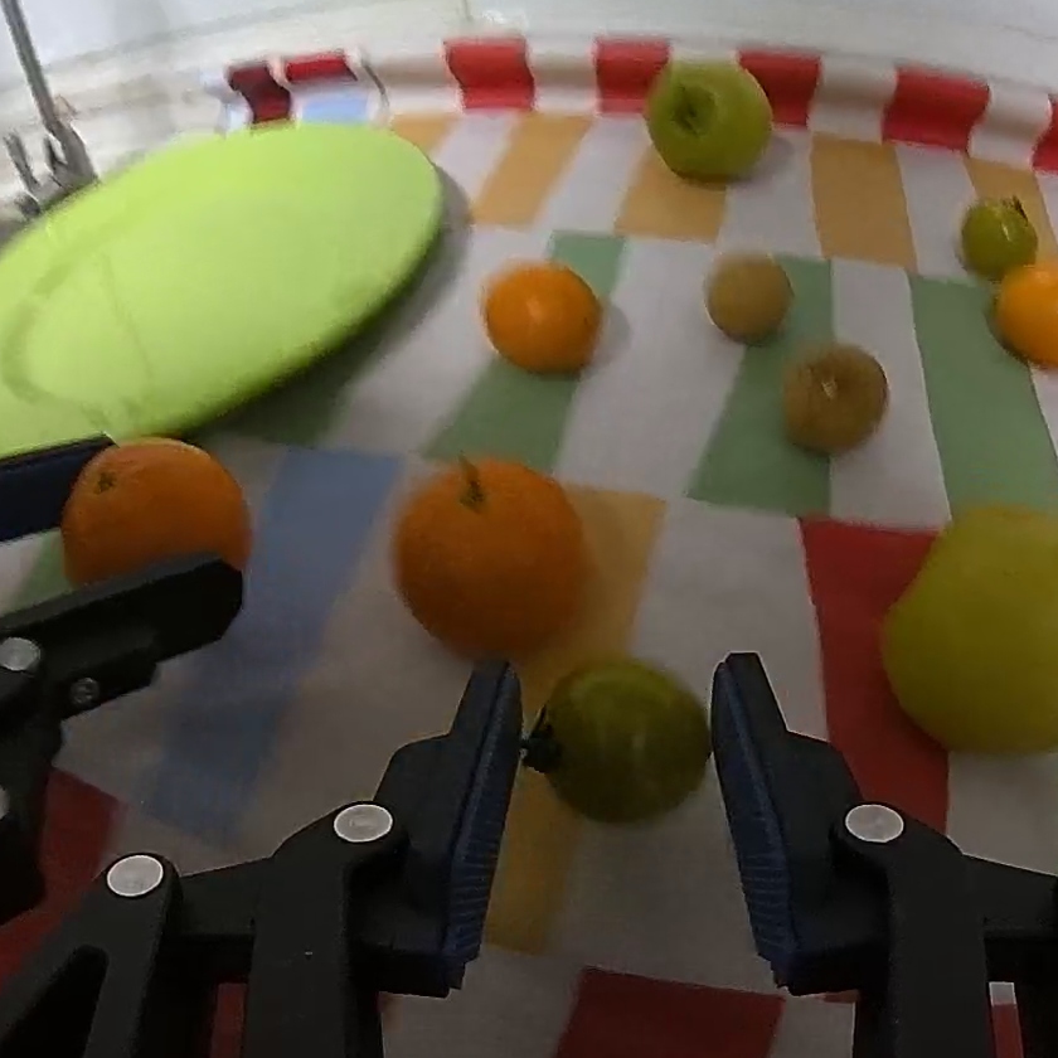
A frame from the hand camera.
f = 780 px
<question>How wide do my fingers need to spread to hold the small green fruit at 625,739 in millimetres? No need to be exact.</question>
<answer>It measures about 28 millimetres.</answer>
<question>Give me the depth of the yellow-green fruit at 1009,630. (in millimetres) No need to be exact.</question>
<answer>It's roughly 118 millimetres from the lens.</answer>
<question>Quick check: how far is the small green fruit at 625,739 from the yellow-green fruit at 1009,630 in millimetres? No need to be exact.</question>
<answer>Somewhere around 67 millimetres.</answer>
